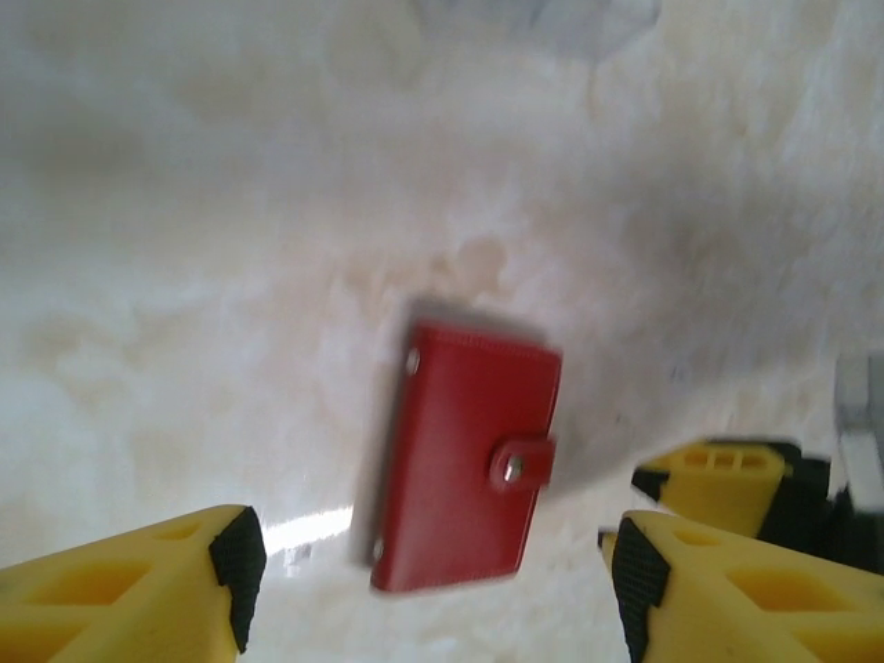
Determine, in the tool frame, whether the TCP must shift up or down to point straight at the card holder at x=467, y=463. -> Down.
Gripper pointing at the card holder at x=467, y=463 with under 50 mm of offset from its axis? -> Nope.
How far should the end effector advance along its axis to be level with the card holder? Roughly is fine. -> Approx. 103 mm.
